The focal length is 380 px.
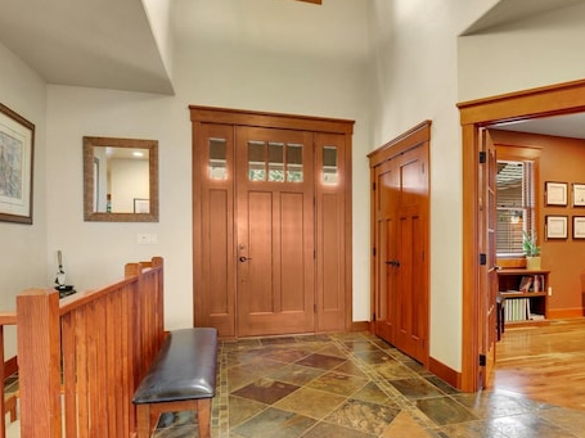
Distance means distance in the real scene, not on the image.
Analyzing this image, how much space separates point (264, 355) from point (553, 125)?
4737 millimetres

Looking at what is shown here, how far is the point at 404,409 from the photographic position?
2.58m

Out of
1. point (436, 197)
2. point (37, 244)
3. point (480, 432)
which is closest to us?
point (480, 432)

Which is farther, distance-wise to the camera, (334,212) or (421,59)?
(334,212)

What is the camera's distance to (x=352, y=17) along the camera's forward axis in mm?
4838

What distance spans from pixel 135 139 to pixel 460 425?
13.4 feet

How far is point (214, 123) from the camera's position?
453 cm

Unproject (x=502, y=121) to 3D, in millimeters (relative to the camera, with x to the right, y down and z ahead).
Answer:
(1589, -739, 2746)

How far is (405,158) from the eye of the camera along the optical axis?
3.77 meters

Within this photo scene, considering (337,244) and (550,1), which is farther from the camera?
(337,244)

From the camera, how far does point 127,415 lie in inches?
88.6

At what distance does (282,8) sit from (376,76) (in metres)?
1.40

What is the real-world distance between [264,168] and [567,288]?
4759 mm

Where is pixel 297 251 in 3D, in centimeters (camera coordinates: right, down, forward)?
(8, 39, 464)

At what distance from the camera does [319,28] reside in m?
4.78

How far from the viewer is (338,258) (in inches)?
186

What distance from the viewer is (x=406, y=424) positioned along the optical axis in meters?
2.37

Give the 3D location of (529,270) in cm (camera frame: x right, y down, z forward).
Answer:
(329, 71, 494)

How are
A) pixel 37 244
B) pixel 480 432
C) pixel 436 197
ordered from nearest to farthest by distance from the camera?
pixel 480 432 < pixel 436 197 < pixel 37 244

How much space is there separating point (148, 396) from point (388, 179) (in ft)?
10.5

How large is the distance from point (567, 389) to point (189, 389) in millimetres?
2847

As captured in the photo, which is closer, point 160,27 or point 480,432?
point 480,432

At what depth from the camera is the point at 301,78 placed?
470 cm
